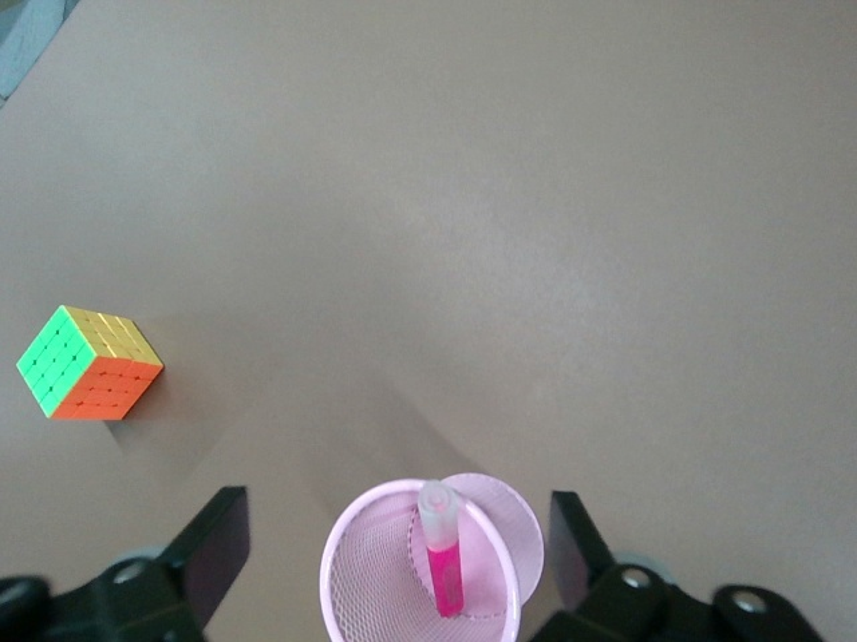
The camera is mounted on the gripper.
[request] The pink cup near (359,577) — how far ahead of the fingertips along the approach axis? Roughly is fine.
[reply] ~9 centimeters.
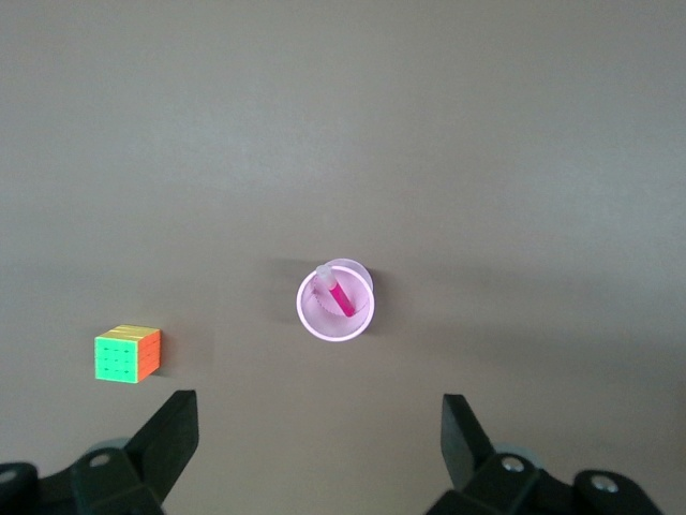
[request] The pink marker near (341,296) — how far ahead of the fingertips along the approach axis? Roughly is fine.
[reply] ~35 centimeters.
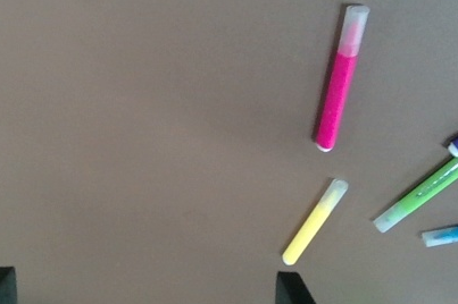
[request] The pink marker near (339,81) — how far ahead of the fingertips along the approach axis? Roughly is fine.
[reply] ~19 centimeters.
